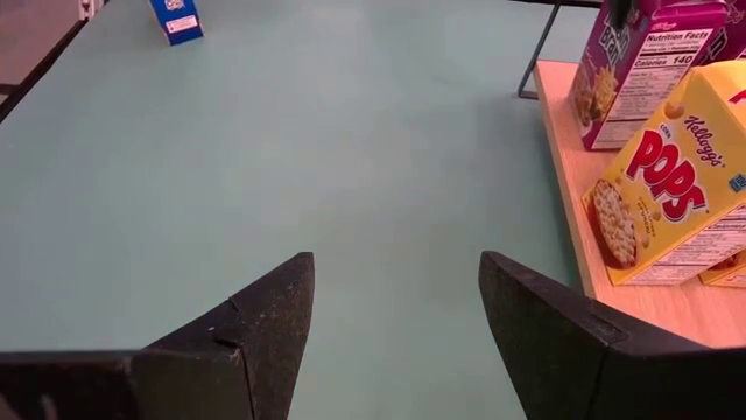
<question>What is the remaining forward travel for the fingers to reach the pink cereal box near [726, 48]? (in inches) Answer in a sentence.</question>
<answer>Looking down the gripper's axis, the fingertips are behind the pink cereal box near [726, 48] by 7.0 in.</answer>
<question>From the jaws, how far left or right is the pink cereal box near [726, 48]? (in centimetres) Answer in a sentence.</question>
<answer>The lateral shift required before the jaws line up with the pink cereal box near [726, 48] is 22.7 cm to the right.</answer>
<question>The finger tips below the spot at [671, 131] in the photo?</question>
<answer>Yes.</answer>
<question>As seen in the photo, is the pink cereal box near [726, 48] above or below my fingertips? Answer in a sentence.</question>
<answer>The pink cereal box near [726, 48] appears above the fingertips in the photo.</answer>
